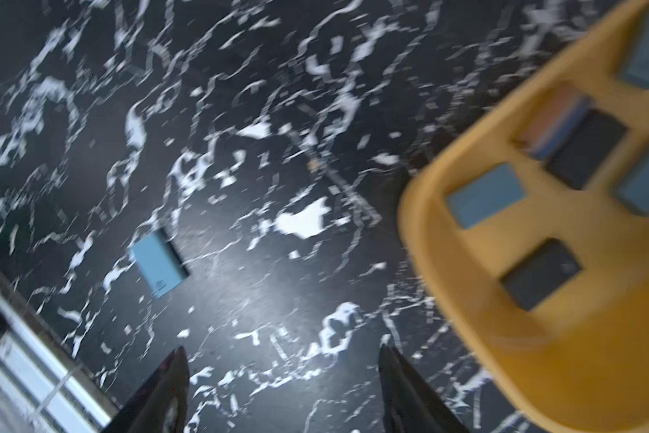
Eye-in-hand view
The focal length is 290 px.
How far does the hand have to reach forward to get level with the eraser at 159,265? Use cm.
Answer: 11.7 centimeters
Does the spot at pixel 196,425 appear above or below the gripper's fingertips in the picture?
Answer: Below
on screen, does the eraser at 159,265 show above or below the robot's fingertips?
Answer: Above
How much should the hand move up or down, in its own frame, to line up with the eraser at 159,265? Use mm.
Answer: Down by 58 millimeters
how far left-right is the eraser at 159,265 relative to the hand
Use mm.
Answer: Left by 99 millimeters
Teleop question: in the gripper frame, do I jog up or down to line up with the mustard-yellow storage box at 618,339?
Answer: Down
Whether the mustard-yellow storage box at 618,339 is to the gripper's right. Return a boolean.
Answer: True
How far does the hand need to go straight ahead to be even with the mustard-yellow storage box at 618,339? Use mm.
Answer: 61 millimeters
